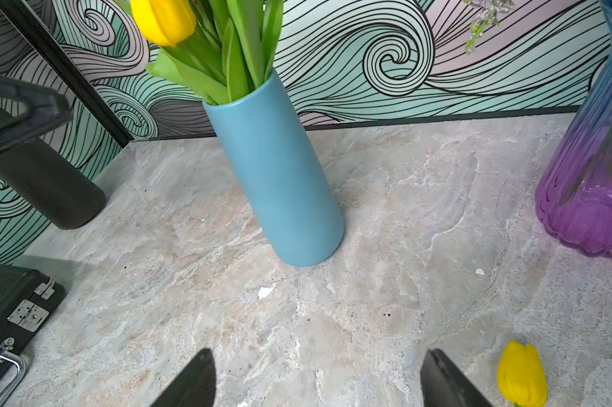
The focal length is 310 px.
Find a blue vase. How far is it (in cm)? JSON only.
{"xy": [256, 124], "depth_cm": 26.3}
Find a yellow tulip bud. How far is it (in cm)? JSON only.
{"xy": [522, 385], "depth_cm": 24.1}
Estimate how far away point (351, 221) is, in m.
0.426
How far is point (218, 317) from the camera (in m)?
0.385
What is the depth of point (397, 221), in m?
0.405
